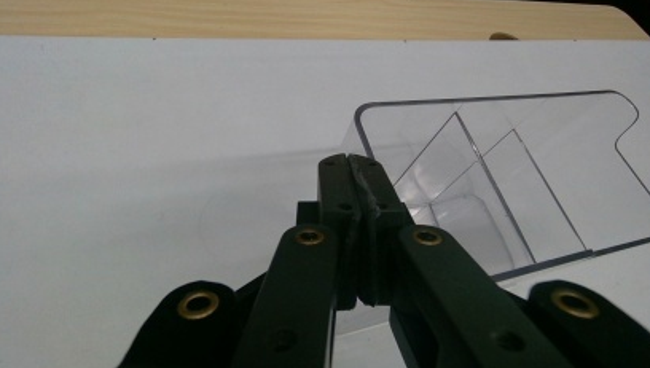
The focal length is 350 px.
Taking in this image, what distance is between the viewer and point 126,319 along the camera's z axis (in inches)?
5.96

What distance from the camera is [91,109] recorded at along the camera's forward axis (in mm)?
202

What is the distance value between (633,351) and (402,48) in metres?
0.277

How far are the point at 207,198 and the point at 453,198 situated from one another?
0.155 meters

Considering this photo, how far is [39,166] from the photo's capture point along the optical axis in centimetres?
17.9

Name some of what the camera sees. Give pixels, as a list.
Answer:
- organizer (496, 164)

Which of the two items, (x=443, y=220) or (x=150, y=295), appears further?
(x=443, y=220)

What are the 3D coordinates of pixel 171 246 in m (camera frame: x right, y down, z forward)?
(-0.078, 0.031, 0.173)

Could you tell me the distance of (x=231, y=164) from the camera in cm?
20.5

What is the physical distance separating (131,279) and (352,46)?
0.742ft

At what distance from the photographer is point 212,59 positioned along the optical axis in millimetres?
242

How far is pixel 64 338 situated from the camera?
14.3cm

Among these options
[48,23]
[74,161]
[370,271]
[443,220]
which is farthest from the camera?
[48,23]

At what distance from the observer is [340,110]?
0.244m

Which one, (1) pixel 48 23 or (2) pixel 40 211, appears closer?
(2) pixel 40 211

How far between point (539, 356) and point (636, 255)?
0.877ft

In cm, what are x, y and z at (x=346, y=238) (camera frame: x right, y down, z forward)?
(0.5, 1.3, 8.5)

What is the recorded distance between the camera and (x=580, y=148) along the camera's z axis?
0.251 m
